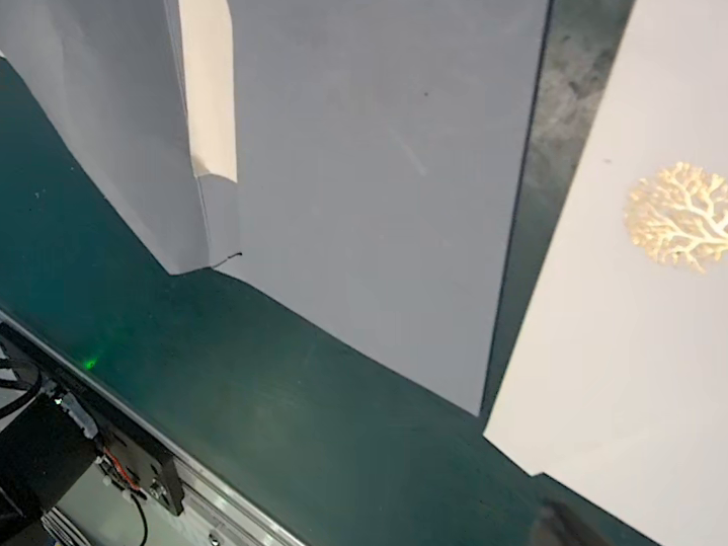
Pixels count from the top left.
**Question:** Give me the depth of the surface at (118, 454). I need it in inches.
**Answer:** 19.4

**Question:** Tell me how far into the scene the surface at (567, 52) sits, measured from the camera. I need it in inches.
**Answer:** 5.7

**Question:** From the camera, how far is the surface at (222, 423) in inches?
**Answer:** 14.4

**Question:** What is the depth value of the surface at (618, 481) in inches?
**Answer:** 8.5

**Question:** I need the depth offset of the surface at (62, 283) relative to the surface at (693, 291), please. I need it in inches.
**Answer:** 8.9

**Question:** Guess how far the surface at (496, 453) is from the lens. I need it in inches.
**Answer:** 9.5

